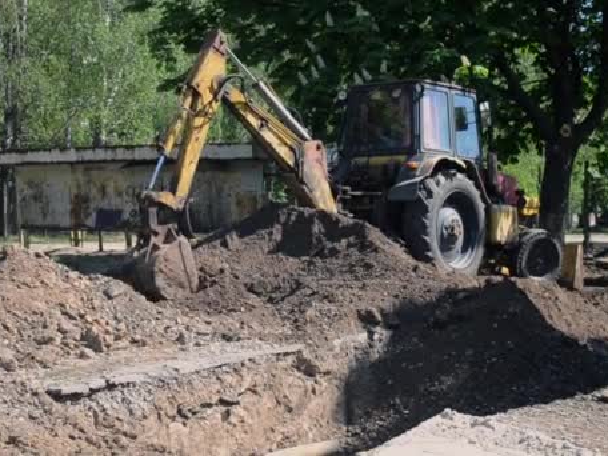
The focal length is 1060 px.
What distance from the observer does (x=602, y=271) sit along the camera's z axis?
15.9m

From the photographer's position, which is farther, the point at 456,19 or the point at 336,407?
the point at 456,19

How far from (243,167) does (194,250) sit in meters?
9.22

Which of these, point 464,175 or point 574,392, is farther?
point 464,175

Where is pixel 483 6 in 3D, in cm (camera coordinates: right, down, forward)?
(262, -324, 1551)

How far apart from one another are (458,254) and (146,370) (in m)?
5.45

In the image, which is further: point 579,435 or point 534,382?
point 534,382

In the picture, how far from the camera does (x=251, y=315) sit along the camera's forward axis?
9.72 meters

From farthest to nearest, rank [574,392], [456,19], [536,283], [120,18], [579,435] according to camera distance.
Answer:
[120,18]
[456,19]
[536,283]
[574,392]
[579,435]

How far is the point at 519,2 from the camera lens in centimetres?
1563

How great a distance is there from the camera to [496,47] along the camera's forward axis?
51.2 ft

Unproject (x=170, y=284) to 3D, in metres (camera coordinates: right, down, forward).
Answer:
(-1.27, 0.54, 10.02)

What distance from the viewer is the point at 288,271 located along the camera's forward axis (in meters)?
10.7

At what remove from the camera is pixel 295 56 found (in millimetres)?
16110

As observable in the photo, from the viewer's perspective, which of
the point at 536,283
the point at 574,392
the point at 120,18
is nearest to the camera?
the point at 574,392

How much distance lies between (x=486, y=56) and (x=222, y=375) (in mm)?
8642

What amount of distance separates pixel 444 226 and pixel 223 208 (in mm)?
8947

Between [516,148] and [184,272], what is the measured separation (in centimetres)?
980

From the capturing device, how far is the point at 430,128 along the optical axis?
12.2 metres

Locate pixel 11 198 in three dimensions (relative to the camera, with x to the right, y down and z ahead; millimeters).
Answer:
(-9428, -967, 33890)

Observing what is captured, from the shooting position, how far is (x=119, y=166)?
21.3m

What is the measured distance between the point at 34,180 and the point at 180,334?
14.6 meters

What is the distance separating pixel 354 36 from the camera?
48.4 feet
